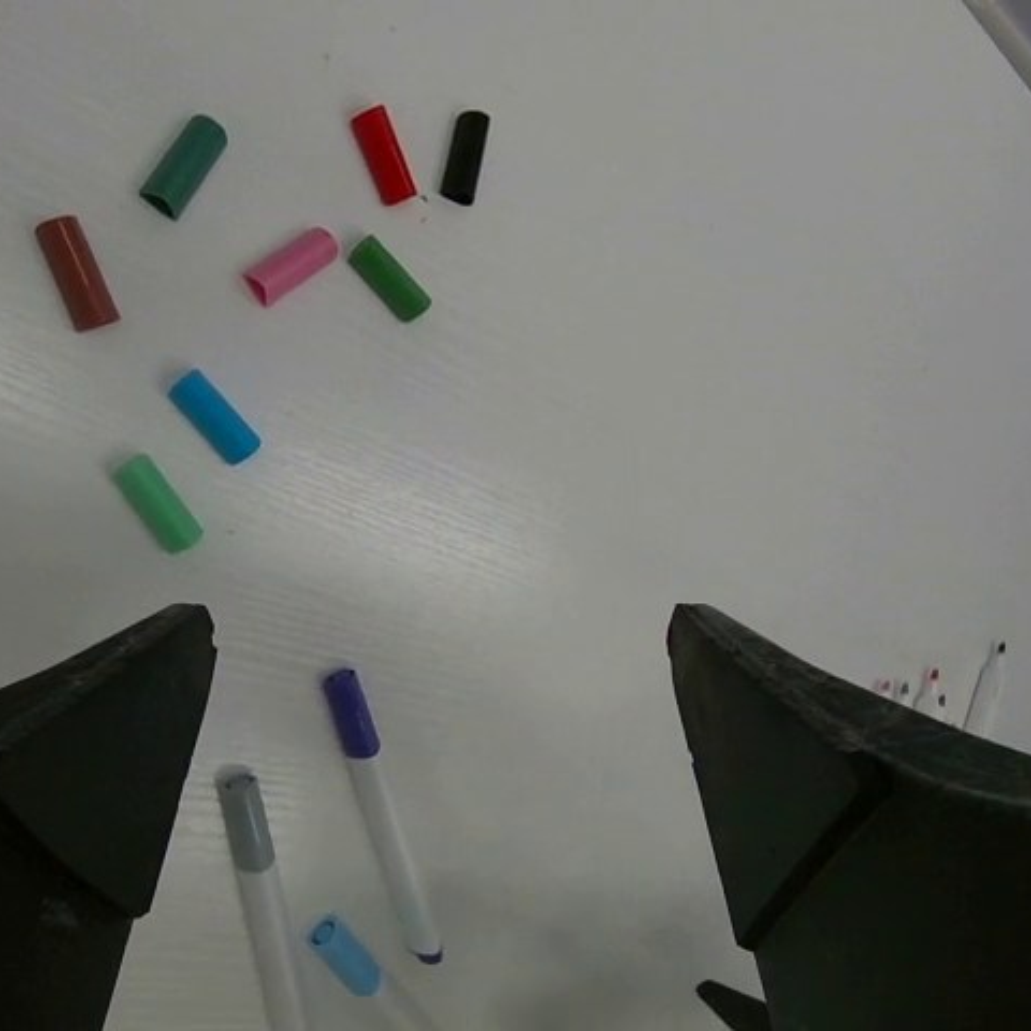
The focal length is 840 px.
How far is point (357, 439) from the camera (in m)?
0.291
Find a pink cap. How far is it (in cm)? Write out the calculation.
Position in the image: (310, 252)
Endpoints: (254, 290), (333, 238)
Apparent size = √((333 − 254)² + (290 − 238)²) = 95 px
Actual size ≈ 3.1 cm
Depth = focal length × actual size / apparent size = 840 × 3.1 / 95 = 27.4 cm
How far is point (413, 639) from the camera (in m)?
0.309
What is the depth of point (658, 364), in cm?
36.1
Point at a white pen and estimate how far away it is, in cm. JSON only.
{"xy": [344, 692], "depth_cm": 29.1}
